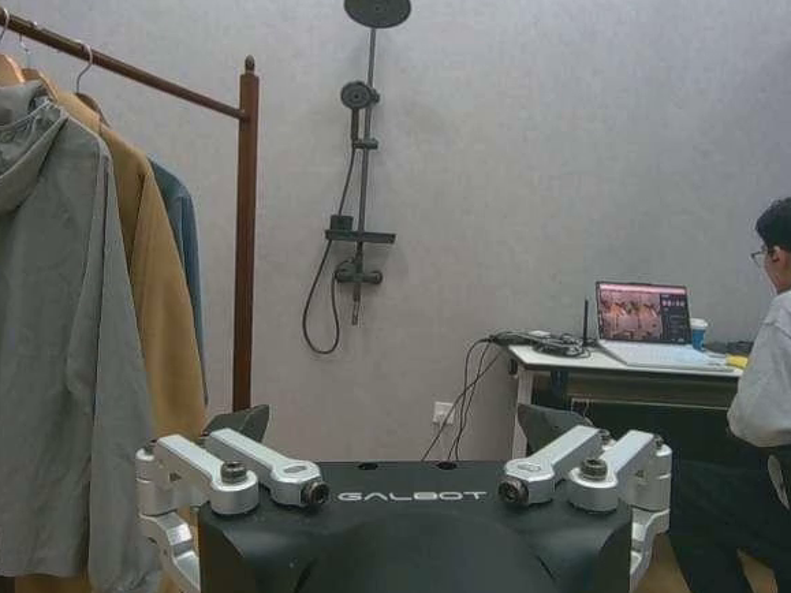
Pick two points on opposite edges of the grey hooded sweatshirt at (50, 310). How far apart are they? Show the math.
True size ~ 71.5 cm
Edge pixels: (38, 82), (64, 576)
Size in the image = sqrt((64 - 38)**2 + (576 - 82)**2) = 495 px
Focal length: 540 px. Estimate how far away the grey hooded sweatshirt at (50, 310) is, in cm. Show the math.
Depth = focal length * true size / size in the image = 540 * 71.5 / 495 = 78.0 cm
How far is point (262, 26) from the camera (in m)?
2.143
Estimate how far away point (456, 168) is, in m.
2.183
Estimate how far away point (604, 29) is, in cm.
211.2
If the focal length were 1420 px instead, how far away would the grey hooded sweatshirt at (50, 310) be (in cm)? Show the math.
Depth = focal length * true size / size in the image = 1420 * 71.5 / 495 = 205.1 cm
